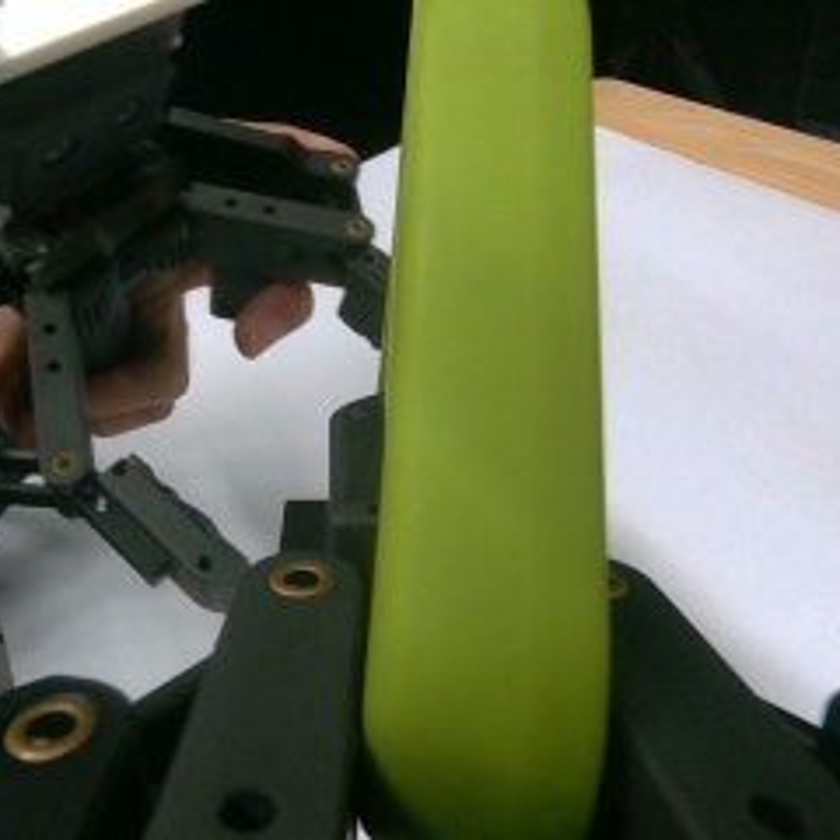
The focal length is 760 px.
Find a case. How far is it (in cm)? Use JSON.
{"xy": [488, 421], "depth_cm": 6.3}
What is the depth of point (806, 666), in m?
0.261
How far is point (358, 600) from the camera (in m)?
0.073
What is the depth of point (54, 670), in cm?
34.3
